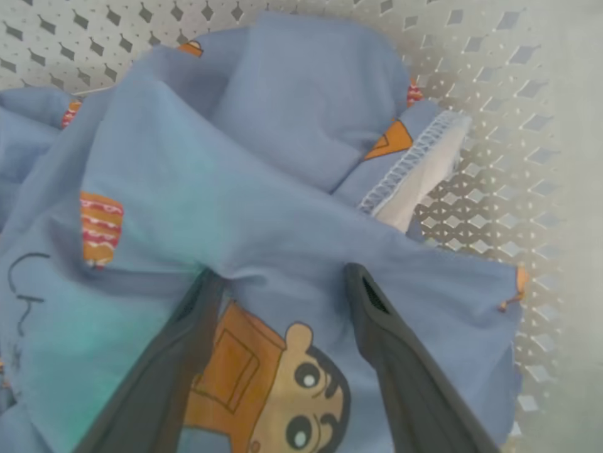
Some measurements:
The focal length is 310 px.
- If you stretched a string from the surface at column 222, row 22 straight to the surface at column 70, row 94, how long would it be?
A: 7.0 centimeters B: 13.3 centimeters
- A
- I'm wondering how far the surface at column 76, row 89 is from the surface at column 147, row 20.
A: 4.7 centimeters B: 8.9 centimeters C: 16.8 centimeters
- A
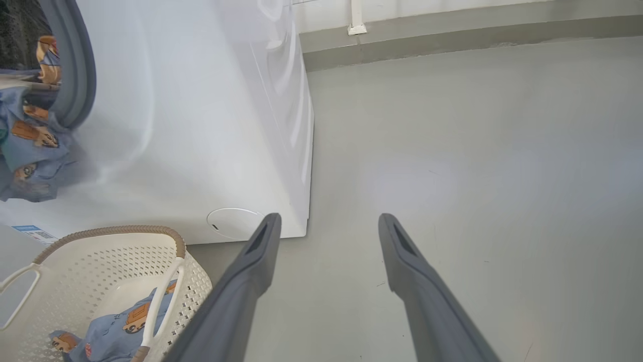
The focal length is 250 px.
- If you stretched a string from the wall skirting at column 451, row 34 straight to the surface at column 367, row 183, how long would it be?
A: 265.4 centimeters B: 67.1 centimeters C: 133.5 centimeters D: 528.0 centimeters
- B
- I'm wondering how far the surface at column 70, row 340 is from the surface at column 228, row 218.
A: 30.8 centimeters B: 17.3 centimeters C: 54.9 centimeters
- A
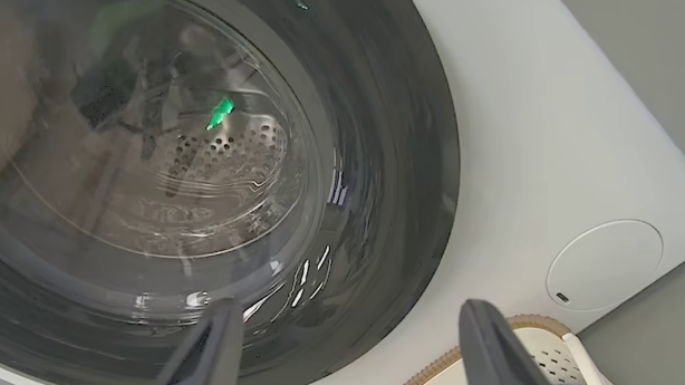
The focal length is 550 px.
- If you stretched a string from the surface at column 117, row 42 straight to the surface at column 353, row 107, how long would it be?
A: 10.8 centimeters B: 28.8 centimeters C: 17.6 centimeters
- C
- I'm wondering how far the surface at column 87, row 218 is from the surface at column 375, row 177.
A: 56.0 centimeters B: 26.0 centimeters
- B
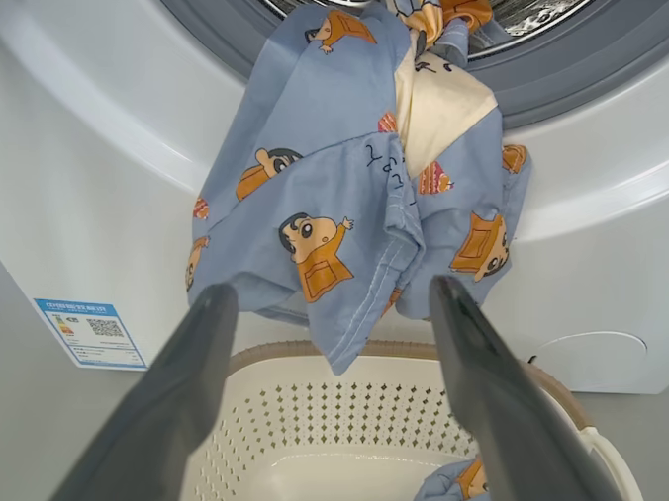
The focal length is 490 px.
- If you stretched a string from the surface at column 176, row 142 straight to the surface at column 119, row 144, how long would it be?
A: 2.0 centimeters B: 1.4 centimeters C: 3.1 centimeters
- C
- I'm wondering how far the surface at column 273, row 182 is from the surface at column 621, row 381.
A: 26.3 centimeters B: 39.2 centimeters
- B
